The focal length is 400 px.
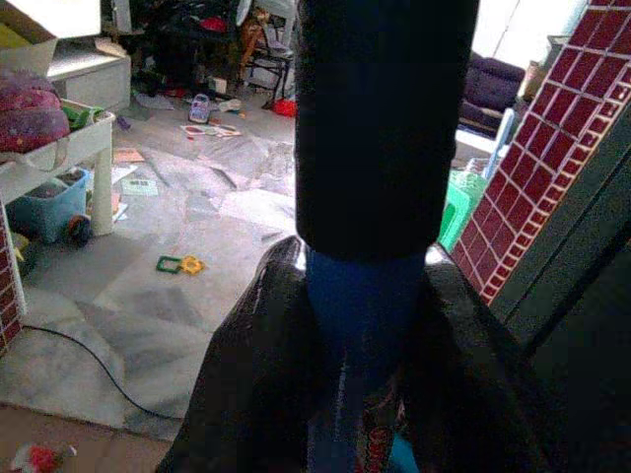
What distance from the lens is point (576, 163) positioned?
0.508 metres

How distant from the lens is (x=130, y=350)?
1.001 metres

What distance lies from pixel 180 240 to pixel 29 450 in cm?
73.8

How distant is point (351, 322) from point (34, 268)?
4.340ft

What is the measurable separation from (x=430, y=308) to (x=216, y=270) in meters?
1.308

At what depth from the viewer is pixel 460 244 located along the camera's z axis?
749mm

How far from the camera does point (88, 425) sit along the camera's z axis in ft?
2.760

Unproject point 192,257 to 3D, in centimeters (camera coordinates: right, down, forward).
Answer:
(-41.1, 8.2, 134.1)

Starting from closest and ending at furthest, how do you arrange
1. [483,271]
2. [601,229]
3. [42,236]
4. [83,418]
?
1. [601,229]
2. [483,271]
3. [83,418]
4. [42,236]

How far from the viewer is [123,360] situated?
97.6 centimetres

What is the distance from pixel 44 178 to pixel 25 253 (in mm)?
260

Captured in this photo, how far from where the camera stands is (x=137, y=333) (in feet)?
3.428

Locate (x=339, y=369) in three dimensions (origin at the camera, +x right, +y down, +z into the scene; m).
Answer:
(0.004, 0.024, 0.071)

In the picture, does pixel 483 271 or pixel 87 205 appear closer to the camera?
pixel 483 271

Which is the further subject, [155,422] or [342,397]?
[155,422]

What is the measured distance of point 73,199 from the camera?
1.244m

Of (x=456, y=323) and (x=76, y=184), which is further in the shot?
(x=76, y=184)

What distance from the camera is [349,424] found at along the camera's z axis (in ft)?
0.264

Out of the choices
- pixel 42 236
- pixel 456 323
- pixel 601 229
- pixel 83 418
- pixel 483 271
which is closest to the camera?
pixel 456 323

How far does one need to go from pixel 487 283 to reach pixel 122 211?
1267 mm

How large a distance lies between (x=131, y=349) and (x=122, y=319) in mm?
101

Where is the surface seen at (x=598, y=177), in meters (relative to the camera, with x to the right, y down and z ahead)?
(0.355, -0.070, 0.503)

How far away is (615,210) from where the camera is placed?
516 mm
